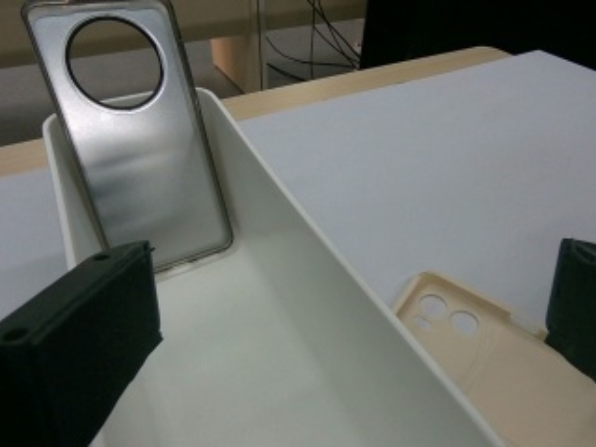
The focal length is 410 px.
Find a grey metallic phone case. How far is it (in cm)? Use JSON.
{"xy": [140, 144], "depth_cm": 25.0}
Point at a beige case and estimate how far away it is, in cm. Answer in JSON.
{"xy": [541, 403], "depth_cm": 21.4}
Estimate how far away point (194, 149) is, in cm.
26.4
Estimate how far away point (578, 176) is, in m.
0.38
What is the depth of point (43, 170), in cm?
35.3
